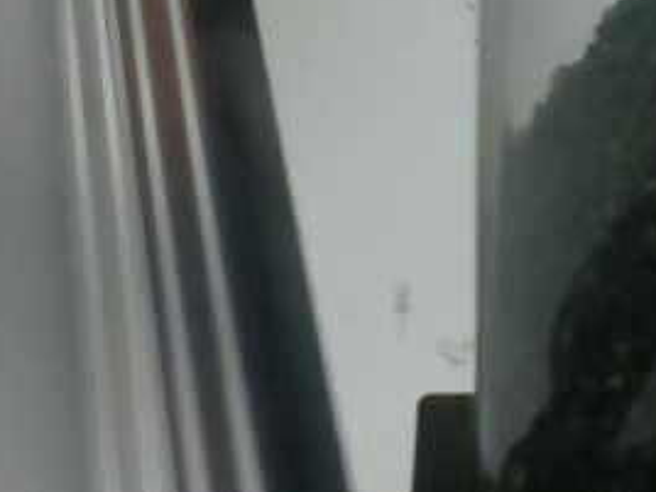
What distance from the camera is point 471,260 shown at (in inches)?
19.42

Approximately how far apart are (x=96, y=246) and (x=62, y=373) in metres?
0.072

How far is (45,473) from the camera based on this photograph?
691 mm

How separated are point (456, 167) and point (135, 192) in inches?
12.01

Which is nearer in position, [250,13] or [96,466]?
[96,466]

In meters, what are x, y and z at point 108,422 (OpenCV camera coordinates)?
(-0.101, 0.082, 0.703)

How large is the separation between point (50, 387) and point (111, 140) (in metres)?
0.151

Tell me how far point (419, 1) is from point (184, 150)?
286 mm

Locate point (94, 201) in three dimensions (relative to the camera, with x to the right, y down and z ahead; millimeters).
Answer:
(-122, -23, 791)

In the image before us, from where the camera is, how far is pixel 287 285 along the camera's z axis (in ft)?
2.654

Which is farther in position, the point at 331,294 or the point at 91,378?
the point at 91,378

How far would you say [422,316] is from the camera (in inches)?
19.85

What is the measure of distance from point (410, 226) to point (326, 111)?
0.088m

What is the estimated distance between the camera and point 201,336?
73.5 cm

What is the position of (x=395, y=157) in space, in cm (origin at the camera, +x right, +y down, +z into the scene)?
(2.5, -3.3, 54.6)

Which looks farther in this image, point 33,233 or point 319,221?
point 33,233

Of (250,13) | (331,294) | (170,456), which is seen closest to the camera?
(331,294)

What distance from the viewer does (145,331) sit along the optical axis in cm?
72.2

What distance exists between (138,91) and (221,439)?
0.767 ft

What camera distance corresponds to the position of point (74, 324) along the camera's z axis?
754 mm

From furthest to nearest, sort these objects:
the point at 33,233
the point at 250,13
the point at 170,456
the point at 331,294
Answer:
the point at 250,13 > the point at 33,233 > the point at 170,456 > the point at 331,294

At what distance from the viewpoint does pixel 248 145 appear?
0.878m

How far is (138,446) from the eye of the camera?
0.681m
